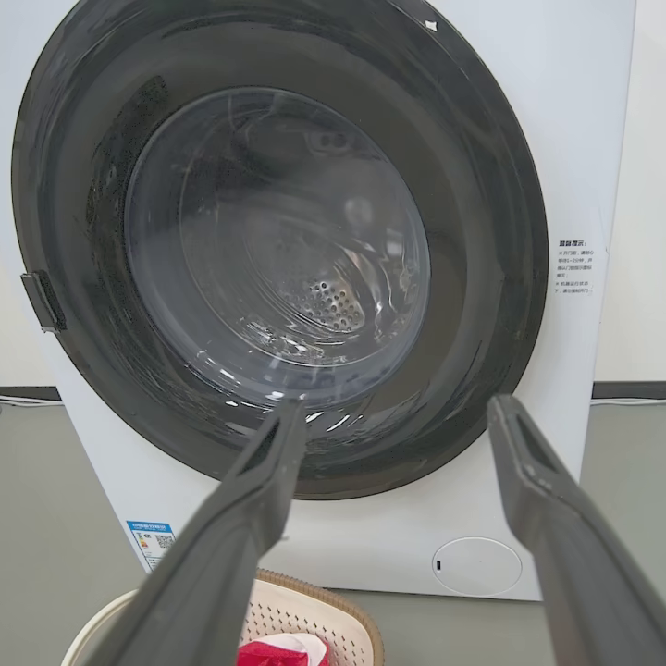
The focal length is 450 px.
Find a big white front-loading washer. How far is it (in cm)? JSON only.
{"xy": [298, 178], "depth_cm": 39.6}
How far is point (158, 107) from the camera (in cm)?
36.5
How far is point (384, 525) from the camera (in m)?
0.56
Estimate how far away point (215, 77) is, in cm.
34.3
